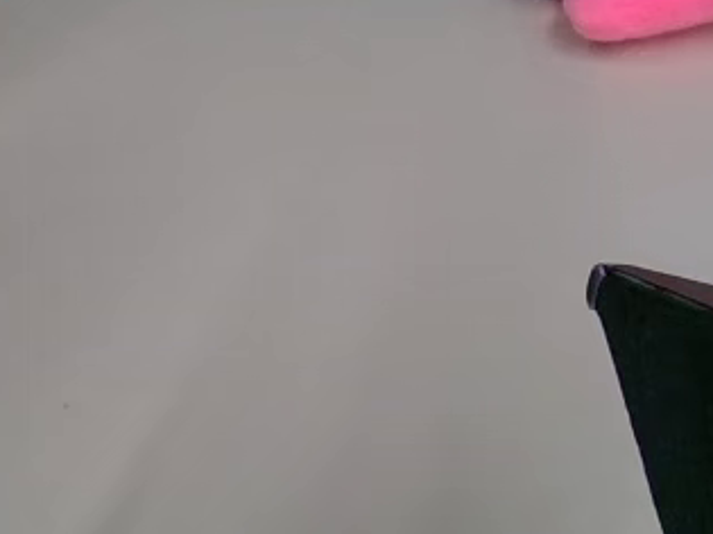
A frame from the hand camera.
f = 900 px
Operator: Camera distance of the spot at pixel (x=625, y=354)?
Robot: Approx. 10 centimetres.
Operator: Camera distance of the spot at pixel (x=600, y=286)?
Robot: Approx. 11 centimetres.
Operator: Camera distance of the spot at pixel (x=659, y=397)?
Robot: Approx. 9 centimetres.
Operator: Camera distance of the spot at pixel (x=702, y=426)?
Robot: Approx. 9 centimetres.
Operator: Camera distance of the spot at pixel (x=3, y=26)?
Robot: Approx. 42 centimetres.
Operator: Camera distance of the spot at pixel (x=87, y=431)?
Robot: Approx. 24 centimetres.
